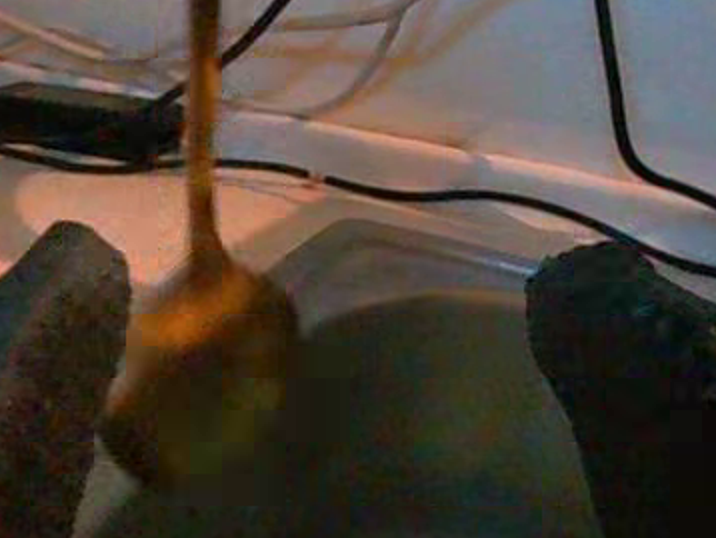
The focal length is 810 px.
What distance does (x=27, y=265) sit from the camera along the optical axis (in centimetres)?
8.8

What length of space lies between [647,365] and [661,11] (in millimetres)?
356

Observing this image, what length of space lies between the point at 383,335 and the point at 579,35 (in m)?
0.19

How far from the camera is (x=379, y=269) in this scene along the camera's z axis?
1.234 ft

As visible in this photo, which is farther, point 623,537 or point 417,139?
point 417,139

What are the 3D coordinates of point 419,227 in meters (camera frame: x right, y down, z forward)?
(0.031, -0.023, 0.429)

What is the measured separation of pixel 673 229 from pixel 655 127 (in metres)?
0.05

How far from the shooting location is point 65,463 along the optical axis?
0.245ft

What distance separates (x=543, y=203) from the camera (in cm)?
43.9

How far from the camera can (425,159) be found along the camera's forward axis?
0.46 metres

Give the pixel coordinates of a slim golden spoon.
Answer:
[201, 337]

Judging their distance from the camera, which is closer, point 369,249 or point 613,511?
point 613,511

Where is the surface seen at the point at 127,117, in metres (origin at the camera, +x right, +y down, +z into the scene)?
(-0.141, -0.093, 0.471)

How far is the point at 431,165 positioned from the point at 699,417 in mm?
390

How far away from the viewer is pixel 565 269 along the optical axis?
0.10 metres

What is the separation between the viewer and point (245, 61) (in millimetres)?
479

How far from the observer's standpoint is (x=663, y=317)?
8.3cm

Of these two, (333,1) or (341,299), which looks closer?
(341,299)
